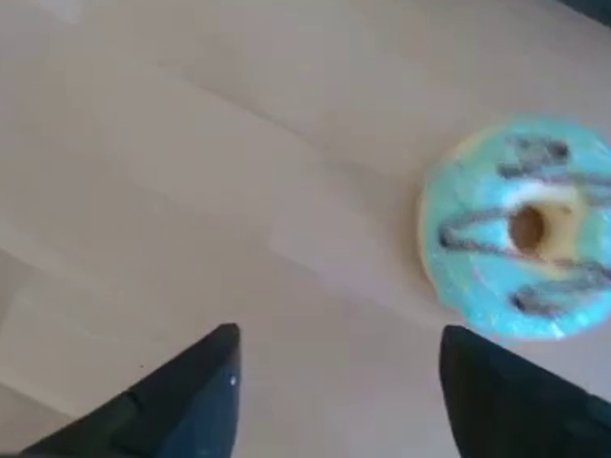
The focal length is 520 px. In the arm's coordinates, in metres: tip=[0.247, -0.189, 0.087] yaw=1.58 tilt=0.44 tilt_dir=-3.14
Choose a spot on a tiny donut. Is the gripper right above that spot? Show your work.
Tiny donut: at (532, 215)
Spot straight below the gripper: (323, 336)
Error right in the image ≈ 0.073 m
Error up in the image ≈ 0.043 m
Image right, in the arm's axes = (cos(yaw), sin(yaw)) = (cos(1.58), sin(1.58)) = (-0.009, 1.000)
Image up, in the arm's axes = (-sin(yaw), cos(yaw)) = (-1.000, -0.009)
Move = error right · image right + error up · image up = 0.073 · (-0.009, 1.000) + 0.043 · (-1.000, -0.009) = (-0.044, 0.073) m
New position = tip + move = (0.247, -0.189) + (-0.044, 0.073) = (0.203, -0.116) m
Distance to move = √((-0.044)² + 0.073²) = 0.085 m
Lined up (within 0.02 m)? 0.085 ≥ 0.02, so no
